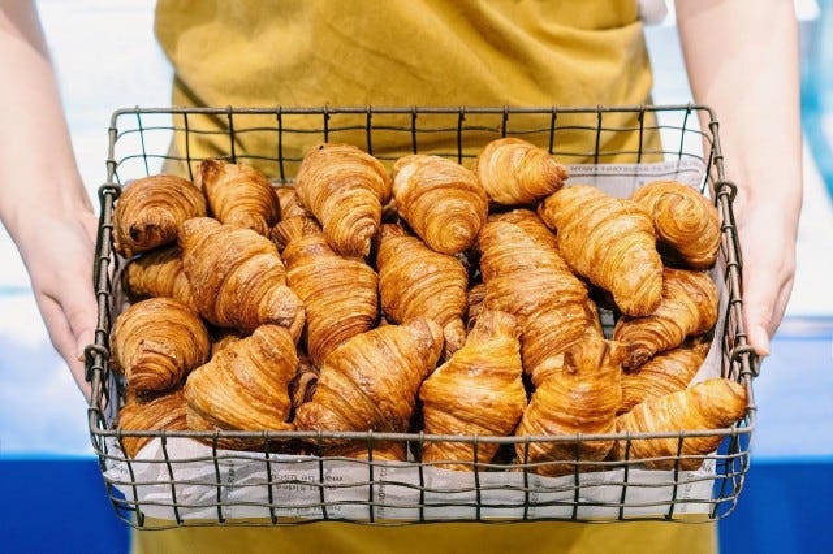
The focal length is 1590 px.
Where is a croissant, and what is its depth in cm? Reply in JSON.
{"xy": [535, 289], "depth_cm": 109.0}
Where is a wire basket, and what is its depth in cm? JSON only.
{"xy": [378, 480], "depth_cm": 102.7}
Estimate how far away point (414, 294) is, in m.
1.096
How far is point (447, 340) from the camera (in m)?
1.081
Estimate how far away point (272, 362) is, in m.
1.027
